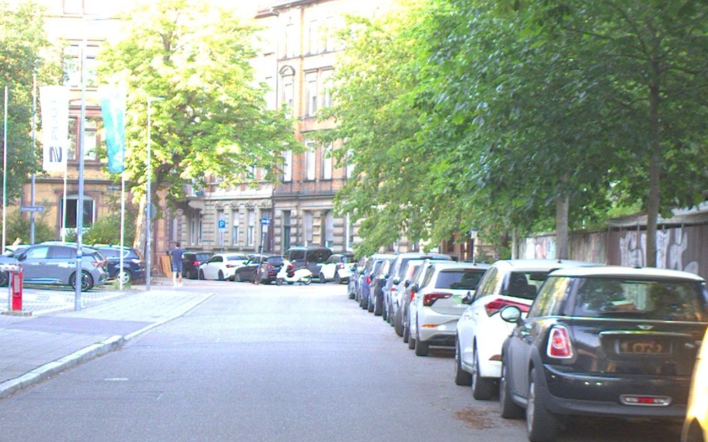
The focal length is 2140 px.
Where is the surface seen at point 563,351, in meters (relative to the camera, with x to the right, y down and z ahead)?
(1.59, 0.98, 16.25)

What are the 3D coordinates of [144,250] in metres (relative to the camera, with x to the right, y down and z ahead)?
(-7.62, 1.06, 77.54)

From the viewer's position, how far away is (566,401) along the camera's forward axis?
16606mm

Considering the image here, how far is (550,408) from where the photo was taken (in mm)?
16842

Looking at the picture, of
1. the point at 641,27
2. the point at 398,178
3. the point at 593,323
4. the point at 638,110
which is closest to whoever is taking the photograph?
the point at 593,323

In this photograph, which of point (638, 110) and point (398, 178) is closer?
point (638, 110)

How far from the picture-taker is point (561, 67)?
32.2 meters

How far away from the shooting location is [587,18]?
29.2 meters

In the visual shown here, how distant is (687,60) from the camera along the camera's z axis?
32303 mm

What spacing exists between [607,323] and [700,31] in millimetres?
15215

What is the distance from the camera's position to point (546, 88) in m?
31.3

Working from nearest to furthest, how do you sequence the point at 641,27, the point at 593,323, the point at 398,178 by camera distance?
the point at 593,323, the point at 641,27, the point at 398,178

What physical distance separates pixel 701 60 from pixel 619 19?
1903mm

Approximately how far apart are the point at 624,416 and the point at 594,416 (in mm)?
249

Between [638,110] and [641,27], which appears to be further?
[638,110]

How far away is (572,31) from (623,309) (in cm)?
1292

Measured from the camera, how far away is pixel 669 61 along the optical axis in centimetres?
3172

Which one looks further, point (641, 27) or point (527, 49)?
point (527, 49)

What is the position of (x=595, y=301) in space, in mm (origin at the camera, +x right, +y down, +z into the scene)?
(1877, 624, 16636)

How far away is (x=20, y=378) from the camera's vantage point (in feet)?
75.2

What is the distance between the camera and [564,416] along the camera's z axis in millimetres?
16720

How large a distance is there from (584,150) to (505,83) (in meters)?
3.00

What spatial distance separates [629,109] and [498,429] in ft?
52.0
